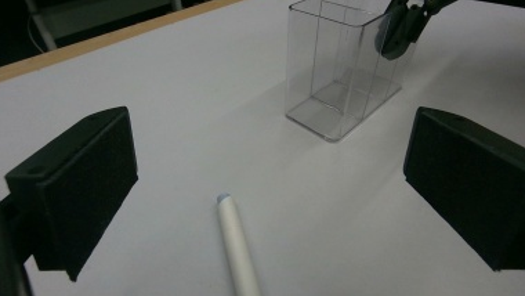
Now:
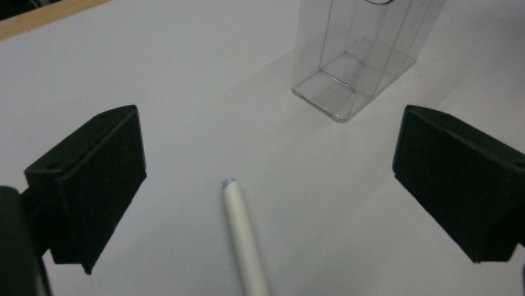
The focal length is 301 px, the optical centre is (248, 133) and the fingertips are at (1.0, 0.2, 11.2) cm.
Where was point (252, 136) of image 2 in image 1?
[246, 156]
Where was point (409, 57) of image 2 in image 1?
[394, 83]
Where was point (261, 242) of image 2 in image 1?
[256, 256]
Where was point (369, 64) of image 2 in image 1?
[354, 88]
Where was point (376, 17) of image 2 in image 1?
[355, 39]
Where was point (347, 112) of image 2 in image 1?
[338, 133]
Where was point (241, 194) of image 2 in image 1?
[235, 208]
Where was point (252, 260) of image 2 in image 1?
[247, 272]
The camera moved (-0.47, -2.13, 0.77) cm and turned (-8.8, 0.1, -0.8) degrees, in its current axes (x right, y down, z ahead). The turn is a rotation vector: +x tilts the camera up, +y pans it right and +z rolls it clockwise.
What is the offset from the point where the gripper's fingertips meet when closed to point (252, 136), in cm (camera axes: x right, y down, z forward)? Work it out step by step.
In image 1: (246, 156)
Lens distortion: small
With the camera's turn undone = (246, 156) rotated by (8.8, -0.1, 0.8) degrees = (245, 110)
Disparity in y = 110 - 136 = -26 px
Pixels from centre = 110 - 133 = -23 px
Depth = (focal length * move down - pixels from centre * move ahead) / disparity = (301 * (-2.13) - (-23) * 0.77) / (-26) = (-641.13 - (-17.71)) / (-26) = -623.42 / (-26) = 24.0 cm
Right of the camera = (x - centre x) * depth / focal length = (252 - 248) * 24.0 / 301 = 0.3 cm
Down from the camera = (y - centre y) * depth / focal length = (136 - 133) * 24.0 / 301 = 0.2 cm
From the fingertips = (right, down, depth) - fingertips = (0.3, 0.2, 24.0) - (1.0, 0.2, 11.2) = (-0.7, 0.0, 12.8) cm
Between the fingers? no
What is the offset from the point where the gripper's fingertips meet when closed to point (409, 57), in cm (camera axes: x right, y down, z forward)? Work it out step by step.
In image 1: (394, 83)
Lens distortion: small
With the camera's turn undone = (394, 83) rotated by (8.8, -0.1, 0.8) degrees = (400, 36)
Disparity in y = 36 - 57 = -21 px
Pixels from centre = 36 - 133 = -97 px
Depth = (focal length * move down - pixels from centre * move ahead) / disparity = (301 * (-2.13) - (-97) * 0.77) / (-21) = (-641.13 - (-74.69)) / (-21) = -566.44 / (-21) = 27.0 cm
Right of the camera: about 14.6 cm
Down from the camera: about -6.8 cm
From the fingertips = (right, down, depth) - fingertips = (14.6, -6.8, 27.0) - (1.0, 0.2, 11.2) = (13.6, -7.0, 15.8) cm
Between the fingers? no
